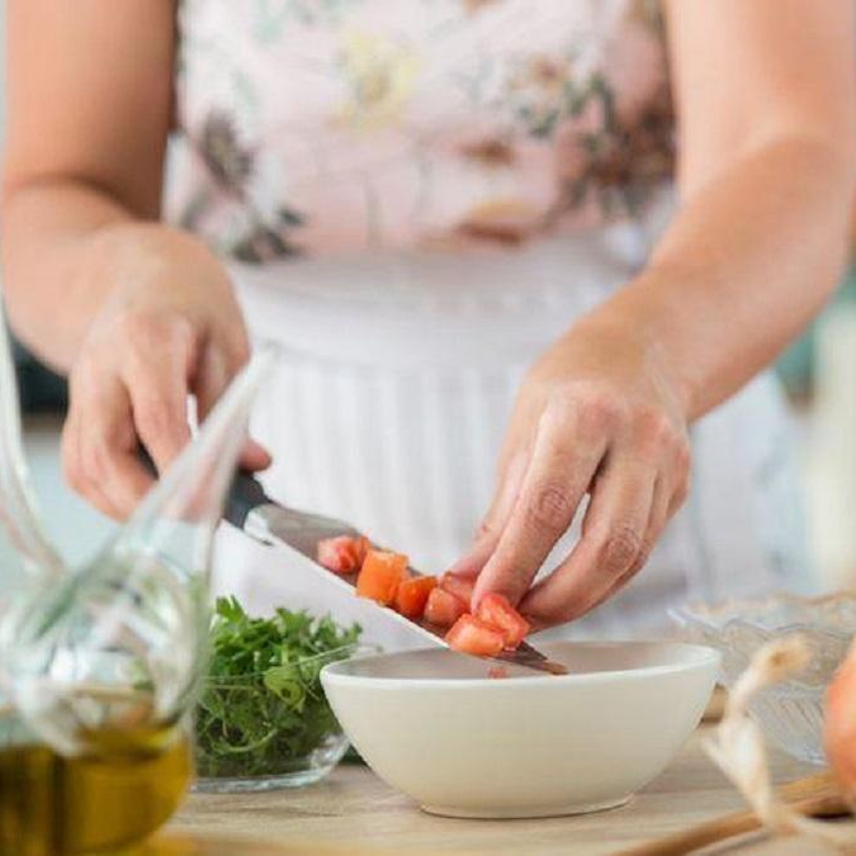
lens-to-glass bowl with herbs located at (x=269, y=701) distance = 1.24 m
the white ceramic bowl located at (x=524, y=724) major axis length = 0.13 m
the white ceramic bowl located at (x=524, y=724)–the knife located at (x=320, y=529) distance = 0.16 m
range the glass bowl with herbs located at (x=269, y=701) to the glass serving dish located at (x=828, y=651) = 0.23 m
